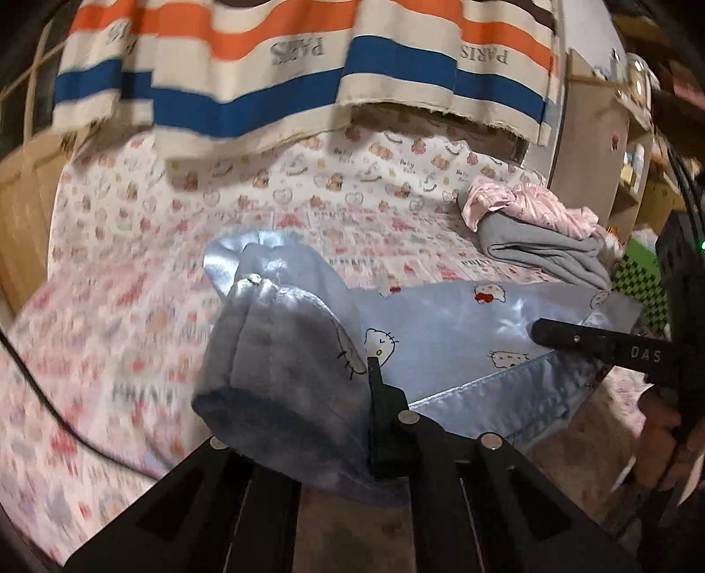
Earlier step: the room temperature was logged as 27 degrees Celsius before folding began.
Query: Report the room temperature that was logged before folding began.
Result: The logged room temperature was 27 degrees Celsius.
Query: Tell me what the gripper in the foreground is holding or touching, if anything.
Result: It is gripping a shiny light blue fabric with white cartoon cat faces on it.
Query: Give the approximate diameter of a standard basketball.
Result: About 24 centimeters.
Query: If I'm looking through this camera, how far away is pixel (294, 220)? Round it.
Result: around 38 centimeters
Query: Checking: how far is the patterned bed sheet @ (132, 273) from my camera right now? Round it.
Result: around 23 centimeters
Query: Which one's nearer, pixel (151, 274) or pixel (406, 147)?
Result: pixel (151, 274)
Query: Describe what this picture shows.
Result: Black grippers are handling a light blue cloth on a bed with a patterned sheet, with folded gray and pink fabrics and shelves to the right and a striped cloth hanging above.
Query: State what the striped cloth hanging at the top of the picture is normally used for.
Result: A hanging cloth like this is normally used as a curtain to cover an opening or block light.
